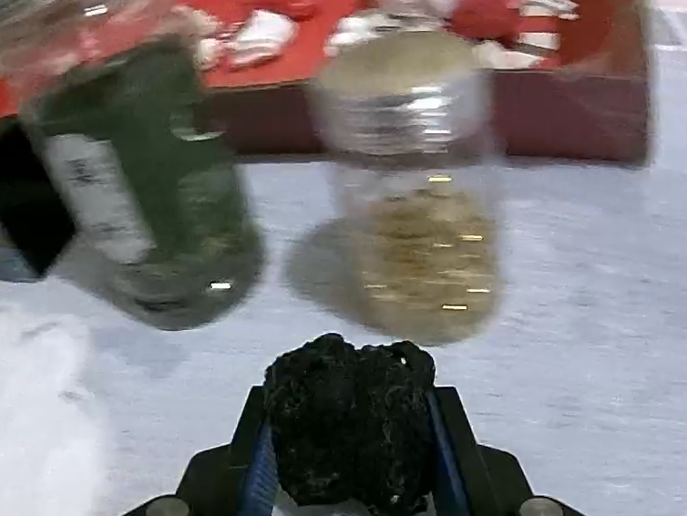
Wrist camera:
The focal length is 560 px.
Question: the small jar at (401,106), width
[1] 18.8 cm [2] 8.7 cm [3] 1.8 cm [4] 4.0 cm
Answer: 4

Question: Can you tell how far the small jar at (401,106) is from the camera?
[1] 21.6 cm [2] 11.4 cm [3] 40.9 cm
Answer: 2

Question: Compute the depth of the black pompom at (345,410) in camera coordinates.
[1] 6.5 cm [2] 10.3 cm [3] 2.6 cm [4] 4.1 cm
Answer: 2

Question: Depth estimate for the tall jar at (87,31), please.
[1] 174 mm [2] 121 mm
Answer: 2

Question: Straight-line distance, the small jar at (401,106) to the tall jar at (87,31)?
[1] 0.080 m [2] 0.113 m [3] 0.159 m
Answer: 1

